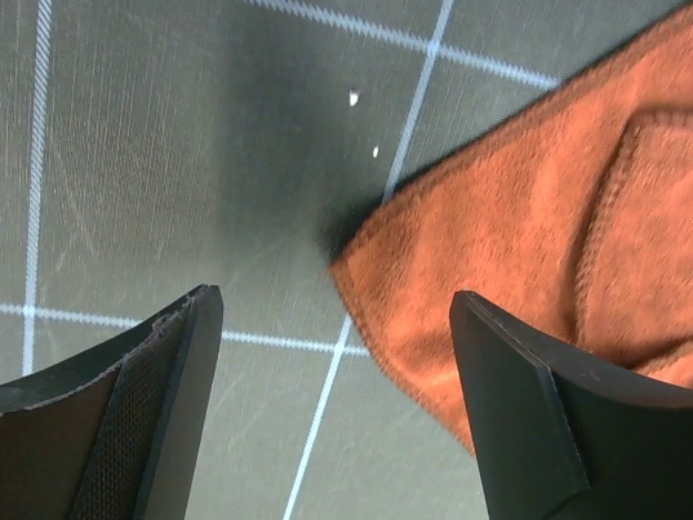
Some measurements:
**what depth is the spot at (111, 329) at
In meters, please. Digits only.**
0.170

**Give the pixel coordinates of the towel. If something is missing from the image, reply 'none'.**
(540, 240)

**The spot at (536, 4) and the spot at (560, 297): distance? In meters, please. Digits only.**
0.103

